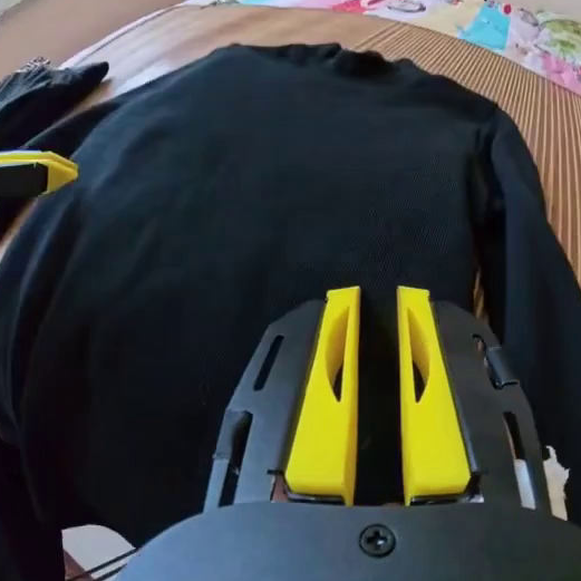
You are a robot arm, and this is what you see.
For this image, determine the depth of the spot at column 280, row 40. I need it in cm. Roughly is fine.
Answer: 61
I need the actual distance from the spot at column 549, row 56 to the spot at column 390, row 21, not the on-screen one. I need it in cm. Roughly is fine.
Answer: 57
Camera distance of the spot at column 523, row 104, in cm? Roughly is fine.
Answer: 45
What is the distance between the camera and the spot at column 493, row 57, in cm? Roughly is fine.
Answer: 56
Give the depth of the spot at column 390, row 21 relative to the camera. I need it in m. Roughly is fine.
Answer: 0.67
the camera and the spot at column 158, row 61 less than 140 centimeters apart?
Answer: Yep.
